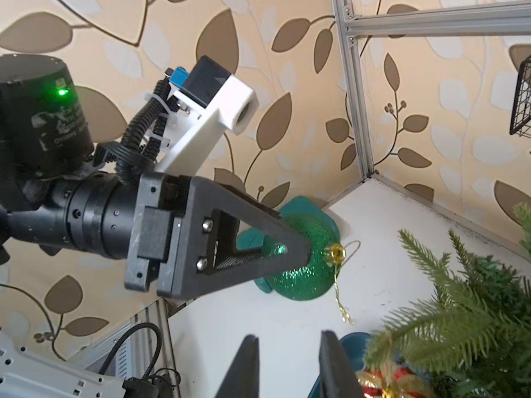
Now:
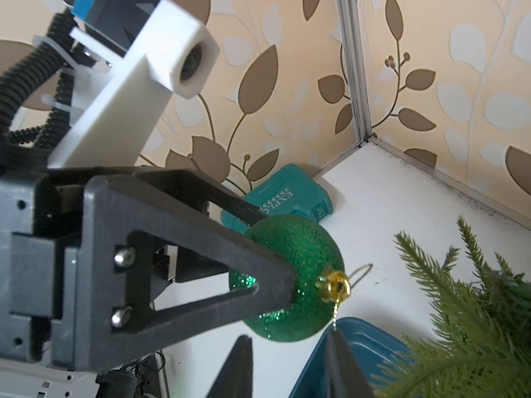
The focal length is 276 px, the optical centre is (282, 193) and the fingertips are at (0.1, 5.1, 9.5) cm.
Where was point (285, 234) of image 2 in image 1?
[302, 222]
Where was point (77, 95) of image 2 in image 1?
[168, 130]
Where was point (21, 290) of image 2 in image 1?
[146, 242]
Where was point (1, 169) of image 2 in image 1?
[135, 171]
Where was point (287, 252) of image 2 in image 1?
[304, 232]
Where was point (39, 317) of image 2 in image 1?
[155, 260]
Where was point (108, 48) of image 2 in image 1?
[196, 102]
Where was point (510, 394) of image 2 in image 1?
[484, 334]
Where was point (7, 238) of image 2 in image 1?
[142, 209]
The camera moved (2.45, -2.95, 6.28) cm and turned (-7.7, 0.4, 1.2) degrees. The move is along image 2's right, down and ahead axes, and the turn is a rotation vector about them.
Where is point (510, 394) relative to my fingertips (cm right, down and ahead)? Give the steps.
In image 1: (484, 334)
Lens distortion: small
Corrected for the turn = (484, 334) rotated by (7.7, -0.4, -1.2) degrees = (472, 286)
Disparity in y = 286 - 394 = -108 px
Pixels from centre = 286 - 193 = 93 px
Depth = (focal length * move down - pixels from centre * move ahead) / disparity = (276 * (-2.95) - 93 * 6.28) / (-108) = (-814.2 - 584.04) / (-108) = -1398.24 / (-108) = 12.9 cm
Right of the camera: about 10.6 cm
Down from the camera: about 8.8 cm
Offset = (right, down, depth) - fingertips = (10.6, 8.8, 12.9) - (0.1, 5.1, 9.5) = (10.5, 3.7, 3.4) cm
Between the fingers? no
